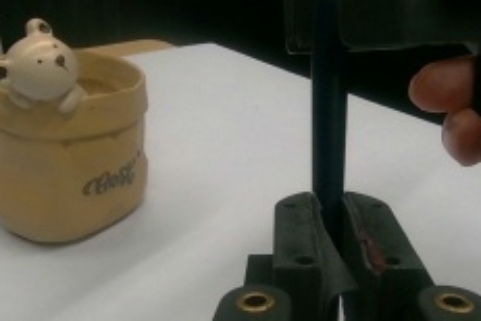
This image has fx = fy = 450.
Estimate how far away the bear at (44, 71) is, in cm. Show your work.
True size ≈ 3.2 cm
Edge pixels: (14, 102), (67, 49)
Apparent size = sqrt((67 - 14)^2 + (102 - 49)^2) = 75 px
Distance = focal length * true size / apparent size = 450 * 3.2 / 75 = 19.2 cm
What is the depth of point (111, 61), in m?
0.250
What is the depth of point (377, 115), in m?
0.464
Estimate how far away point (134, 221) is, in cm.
26.0
